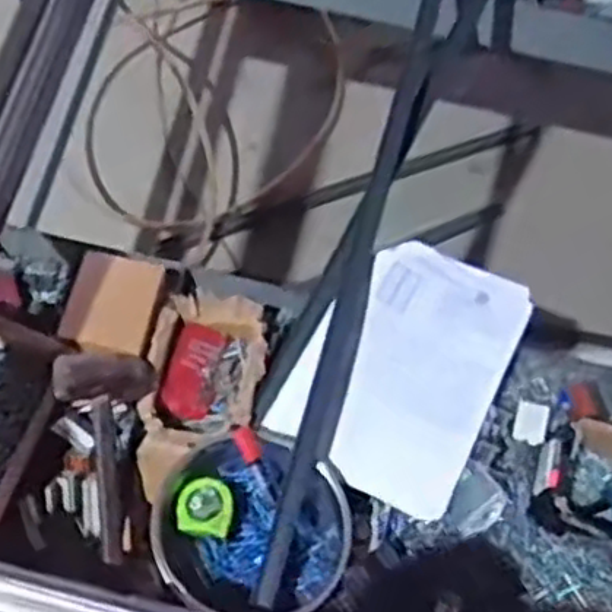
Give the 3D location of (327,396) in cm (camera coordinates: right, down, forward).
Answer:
(2.5, 10.6, 108.2)

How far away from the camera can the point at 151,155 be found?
210.1 cm

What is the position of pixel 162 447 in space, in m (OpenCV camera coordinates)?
(-0.167, 0.165, 1.061)

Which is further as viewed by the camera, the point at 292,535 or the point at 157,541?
the point at 292,535

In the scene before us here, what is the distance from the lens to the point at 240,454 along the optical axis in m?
1.057

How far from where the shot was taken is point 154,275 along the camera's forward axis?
114.5 cm

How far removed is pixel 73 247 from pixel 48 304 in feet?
0.282

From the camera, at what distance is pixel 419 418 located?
1135 mm

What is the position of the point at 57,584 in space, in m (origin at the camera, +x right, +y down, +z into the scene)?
(-0.241, 0.272, 0.867)

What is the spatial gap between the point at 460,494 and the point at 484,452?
5.7cm

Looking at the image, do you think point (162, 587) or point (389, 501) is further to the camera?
point (389, 501)

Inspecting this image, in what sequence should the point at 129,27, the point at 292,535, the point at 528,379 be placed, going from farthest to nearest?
the point at 129,27 → the point at 528,379 → the point at 292,535

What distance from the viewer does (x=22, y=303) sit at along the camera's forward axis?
1.181m

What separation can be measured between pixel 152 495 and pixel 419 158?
4.813 feet

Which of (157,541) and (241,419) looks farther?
(241,419)

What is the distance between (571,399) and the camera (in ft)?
3.947

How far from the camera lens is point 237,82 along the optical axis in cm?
214.6

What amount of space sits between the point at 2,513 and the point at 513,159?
1509mm

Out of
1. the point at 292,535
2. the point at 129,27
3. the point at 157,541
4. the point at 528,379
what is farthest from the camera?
the point at 129,27

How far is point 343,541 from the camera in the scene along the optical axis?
104.7 centimetres

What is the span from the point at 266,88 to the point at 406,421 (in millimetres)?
1189

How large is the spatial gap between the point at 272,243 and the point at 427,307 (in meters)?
0.883

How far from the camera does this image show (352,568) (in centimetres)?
102.0
